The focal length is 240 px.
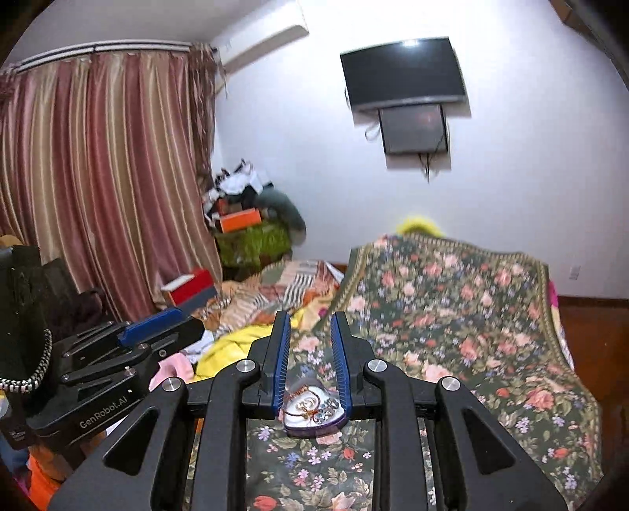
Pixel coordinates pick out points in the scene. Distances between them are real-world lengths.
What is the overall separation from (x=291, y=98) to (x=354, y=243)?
1.187 m

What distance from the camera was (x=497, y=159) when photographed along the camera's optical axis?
0.976 meters

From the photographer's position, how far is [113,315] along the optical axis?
4.146 ft

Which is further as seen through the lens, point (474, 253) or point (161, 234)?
point (161, 234)

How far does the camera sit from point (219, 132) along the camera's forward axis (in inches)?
77.37

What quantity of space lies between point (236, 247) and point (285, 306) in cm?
86.4

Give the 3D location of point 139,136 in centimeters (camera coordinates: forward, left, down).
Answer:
(133.9, 126.3, -93.4)

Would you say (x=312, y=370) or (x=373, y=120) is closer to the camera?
(x=312, y=370)

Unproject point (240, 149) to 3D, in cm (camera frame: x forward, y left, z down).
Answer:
(191.8, 57.7, -95.8)

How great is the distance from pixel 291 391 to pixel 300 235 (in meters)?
1.645

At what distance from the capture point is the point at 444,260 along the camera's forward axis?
0.734 m

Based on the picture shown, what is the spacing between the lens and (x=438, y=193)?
1.273 meters

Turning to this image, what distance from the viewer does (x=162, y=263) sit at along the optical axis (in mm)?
1590

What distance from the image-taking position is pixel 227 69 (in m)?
1.605

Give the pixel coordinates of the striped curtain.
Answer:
[98, 176]

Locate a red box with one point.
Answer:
(189, 289)

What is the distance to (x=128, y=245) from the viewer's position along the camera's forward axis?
134.8 centimetres

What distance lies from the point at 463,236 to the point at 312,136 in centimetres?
120.5

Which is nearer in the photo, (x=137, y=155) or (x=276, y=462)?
(x=276, y=462)
